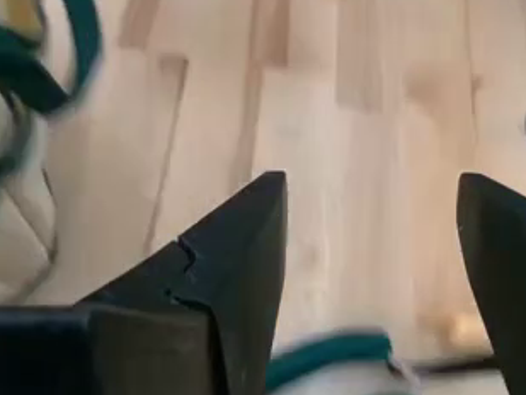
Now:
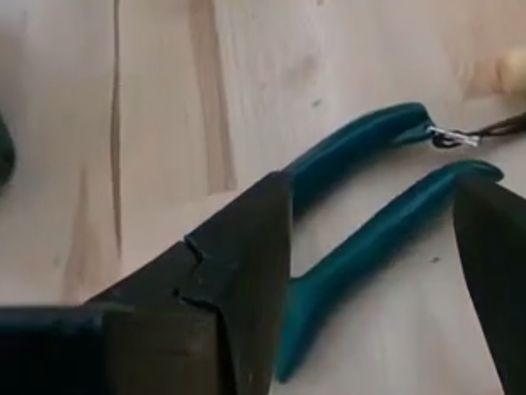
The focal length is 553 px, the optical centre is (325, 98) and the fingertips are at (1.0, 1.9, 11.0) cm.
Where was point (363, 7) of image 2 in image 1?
[364, 224]
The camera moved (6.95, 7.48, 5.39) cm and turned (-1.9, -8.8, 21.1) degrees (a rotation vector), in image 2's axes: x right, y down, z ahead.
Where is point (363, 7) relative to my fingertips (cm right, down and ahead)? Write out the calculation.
Match in image 1: (364, 224)
Lens distortion: small
Corrected for the turn = (364, 224) rotated by (1.9, 8.8, -21.1) degrees = (489, 170)
Disparity in y = 170 - 7 = 163 px
Pixels from centre = 170 - 98 = 72 px
Depth = (focal length × move down - pixels from centre × move ahead) / disparity = (553 × 7.48 - 72 × 5.39) / 163 = (4136.44 - 388.08) / 163 = 3748.36 / 163 = 23.0 cm
Right of the camera = (x - centre x) × depth / focal length = (363 - 325) × 23.0 / 553 = 1.6 cm
Down from the camera = (y - centre y) × depth / focal length = (7 - 98) × 23.0 / 553 = -3.8 cm
Offset = (right, down, depth) - fingertips = (1.6, -3.8, 23.0) - (1.0, 1.9, 11.0) = (0.6, -5.7, 12.0) cm
Is that point where the fingertips would close? no
